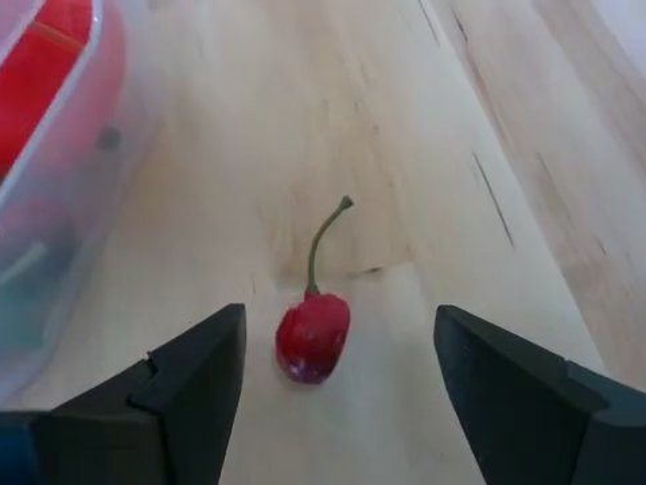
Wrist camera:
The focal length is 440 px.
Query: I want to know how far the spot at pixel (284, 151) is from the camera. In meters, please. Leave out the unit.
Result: 0.149
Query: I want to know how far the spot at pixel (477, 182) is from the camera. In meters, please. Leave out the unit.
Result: 0.152
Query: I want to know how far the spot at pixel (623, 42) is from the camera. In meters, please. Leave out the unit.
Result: 0.188
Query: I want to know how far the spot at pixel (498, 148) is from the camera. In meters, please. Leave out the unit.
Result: 0.159
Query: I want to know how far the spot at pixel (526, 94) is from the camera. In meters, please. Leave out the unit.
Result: 0.170
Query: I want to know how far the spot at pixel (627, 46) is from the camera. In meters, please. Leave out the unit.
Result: 0.187
